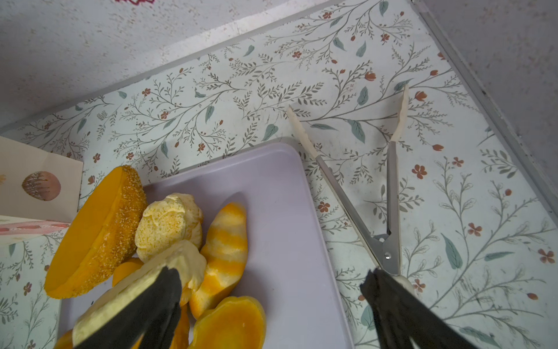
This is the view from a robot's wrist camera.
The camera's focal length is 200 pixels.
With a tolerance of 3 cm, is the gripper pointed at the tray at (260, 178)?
No.
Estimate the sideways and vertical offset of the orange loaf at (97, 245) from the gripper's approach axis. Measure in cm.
20.9 left and 9.0 down
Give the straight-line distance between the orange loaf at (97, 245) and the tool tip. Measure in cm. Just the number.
25.2
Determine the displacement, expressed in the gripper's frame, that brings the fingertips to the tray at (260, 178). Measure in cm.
2.1 left, 5.1 down and 18.6 forward
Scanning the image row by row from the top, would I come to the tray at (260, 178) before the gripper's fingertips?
Yes.
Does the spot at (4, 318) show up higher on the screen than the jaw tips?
No.
